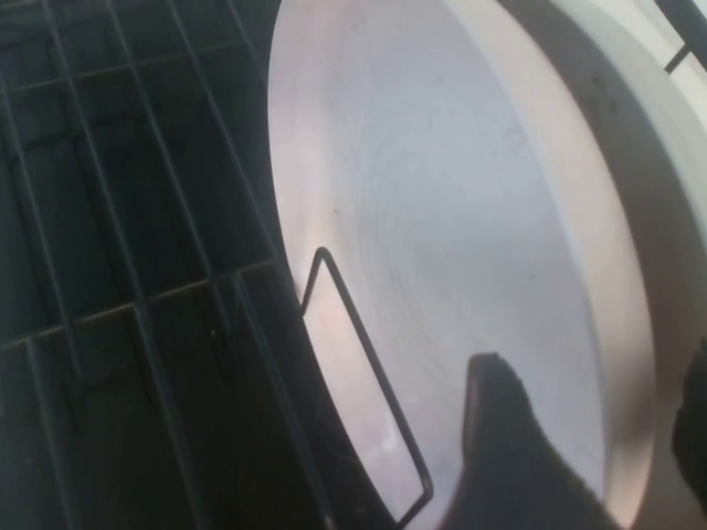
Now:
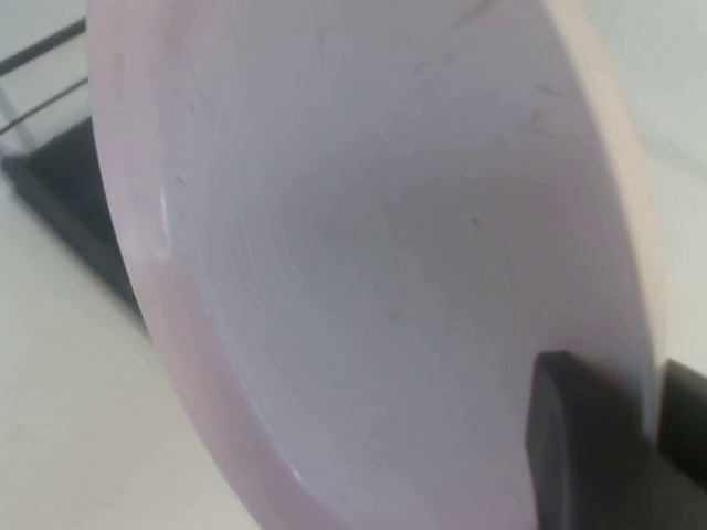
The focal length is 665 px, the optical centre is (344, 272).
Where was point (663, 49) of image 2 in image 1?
out of view
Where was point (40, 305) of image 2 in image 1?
out of view
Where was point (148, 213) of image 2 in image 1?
out of view
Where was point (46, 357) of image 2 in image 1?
out of view
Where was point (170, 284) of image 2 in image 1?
out of view
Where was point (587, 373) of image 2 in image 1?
on the gripper
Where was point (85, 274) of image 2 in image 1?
out of view
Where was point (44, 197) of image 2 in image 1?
out of view
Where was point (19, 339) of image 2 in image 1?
out of view
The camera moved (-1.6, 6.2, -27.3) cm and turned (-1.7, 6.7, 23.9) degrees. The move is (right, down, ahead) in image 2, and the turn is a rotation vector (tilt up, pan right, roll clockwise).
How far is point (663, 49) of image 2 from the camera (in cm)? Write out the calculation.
Match in image 1: out of view, so can't triangulate
Depth ≈ 58.5 cm
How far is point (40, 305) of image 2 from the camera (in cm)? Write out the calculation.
Match in image 1: out of view, so can't triangulate
Depth ≈ 54.9 cm
